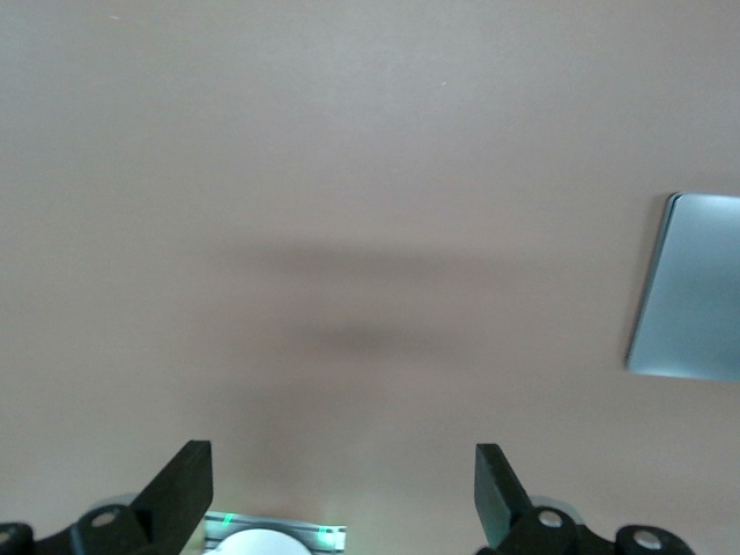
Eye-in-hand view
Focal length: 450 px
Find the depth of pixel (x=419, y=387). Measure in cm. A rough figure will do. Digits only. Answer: 54
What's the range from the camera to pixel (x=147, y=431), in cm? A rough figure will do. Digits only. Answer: 57
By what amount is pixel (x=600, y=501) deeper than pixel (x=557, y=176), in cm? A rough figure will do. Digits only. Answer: 12
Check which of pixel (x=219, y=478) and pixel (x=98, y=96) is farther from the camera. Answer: pixel (x=219, y=478)
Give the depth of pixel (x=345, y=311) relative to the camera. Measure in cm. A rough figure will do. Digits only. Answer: 52
